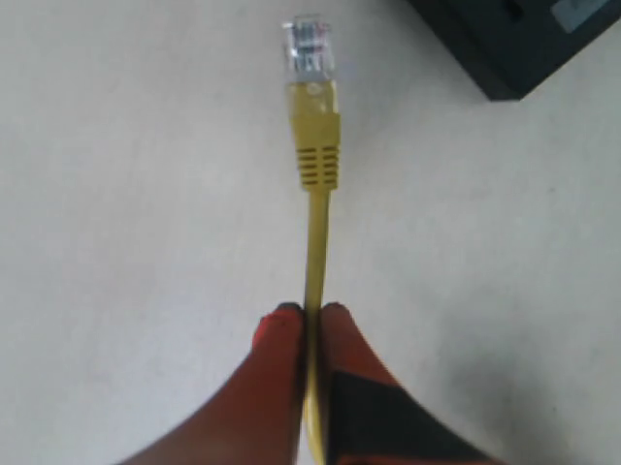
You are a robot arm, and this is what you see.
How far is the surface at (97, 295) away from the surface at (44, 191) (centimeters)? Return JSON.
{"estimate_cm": 4.1}

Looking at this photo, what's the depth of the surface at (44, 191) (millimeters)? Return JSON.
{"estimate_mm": 166}

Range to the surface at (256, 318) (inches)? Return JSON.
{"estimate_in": 6.9}

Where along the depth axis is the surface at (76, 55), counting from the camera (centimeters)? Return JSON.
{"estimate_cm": 15.7}

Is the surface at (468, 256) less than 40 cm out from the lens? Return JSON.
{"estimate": true}

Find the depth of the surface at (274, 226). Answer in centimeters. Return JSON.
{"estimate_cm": 16.9}

